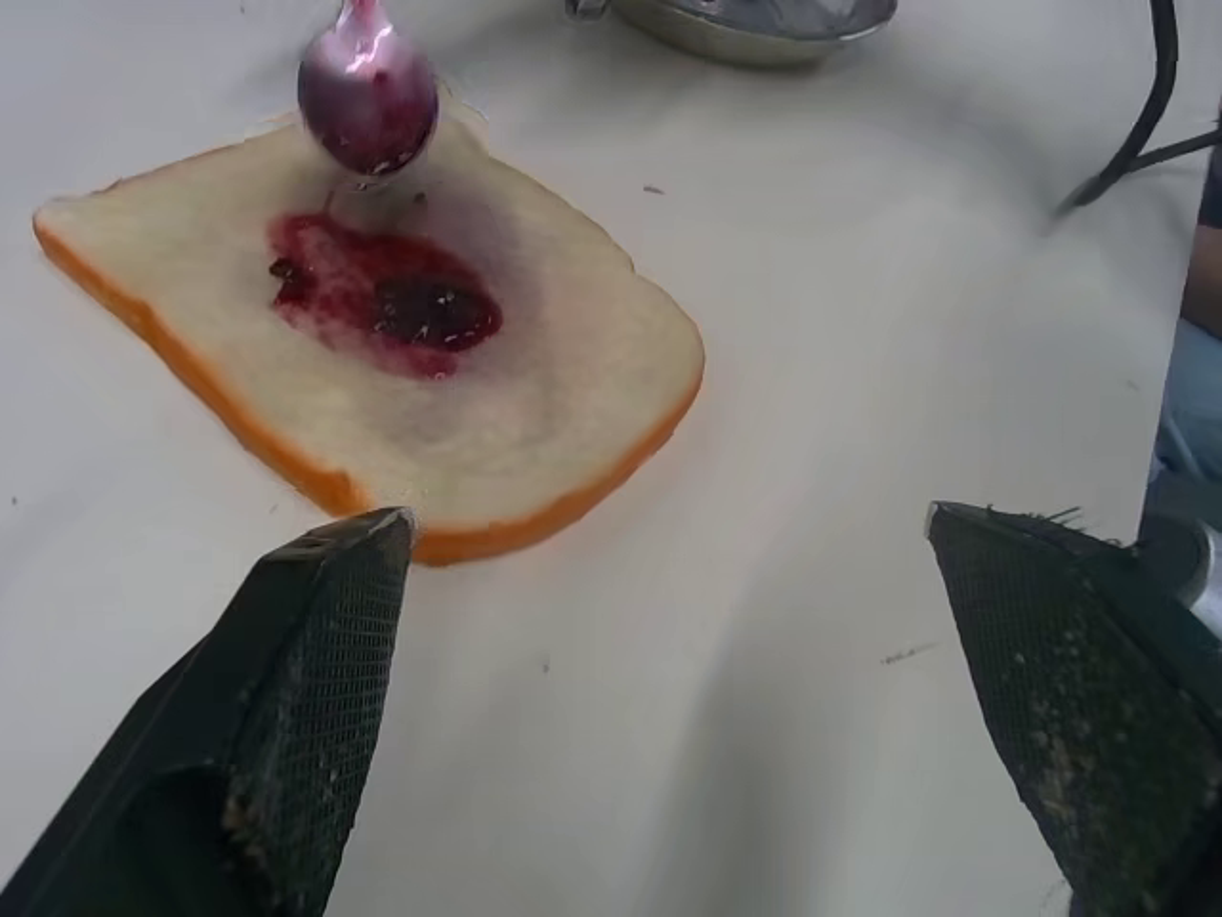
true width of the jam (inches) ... 2.0
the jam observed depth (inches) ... 6.7
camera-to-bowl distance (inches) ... 10.5
